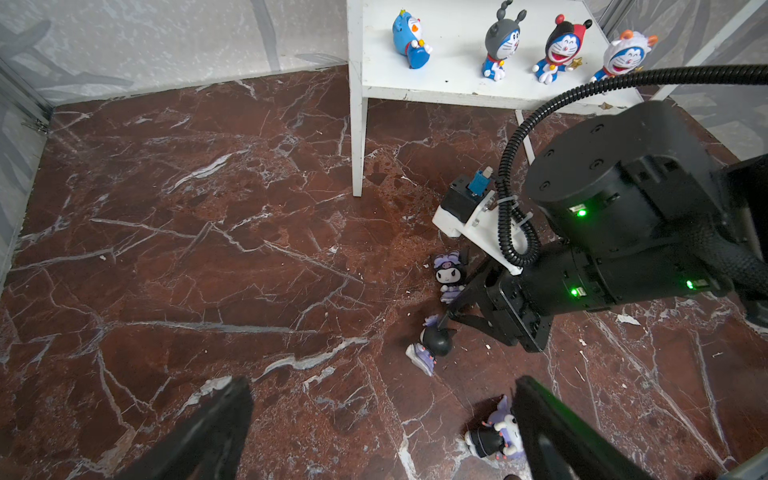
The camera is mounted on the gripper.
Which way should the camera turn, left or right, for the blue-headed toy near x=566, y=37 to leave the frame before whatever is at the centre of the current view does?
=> Left
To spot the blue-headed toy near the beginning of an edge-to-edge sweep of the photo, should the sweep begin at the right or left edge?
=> Right
